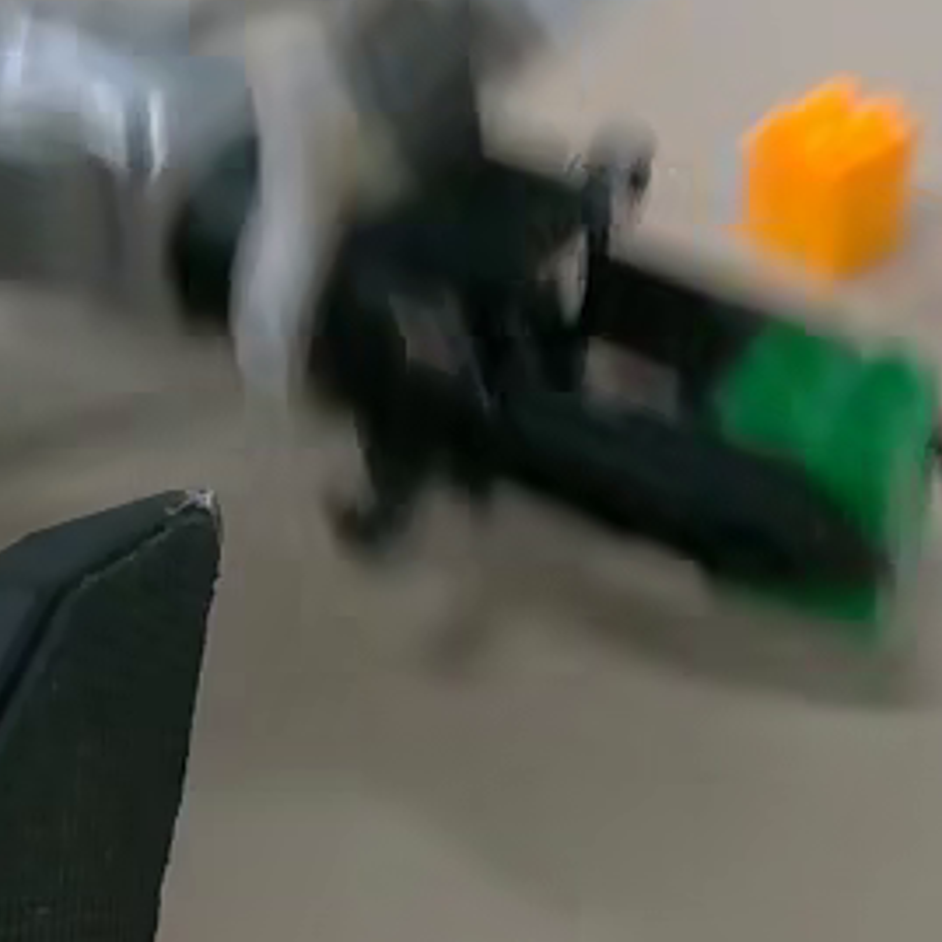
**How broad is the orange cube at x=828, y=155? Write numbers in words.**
Four centimetres.

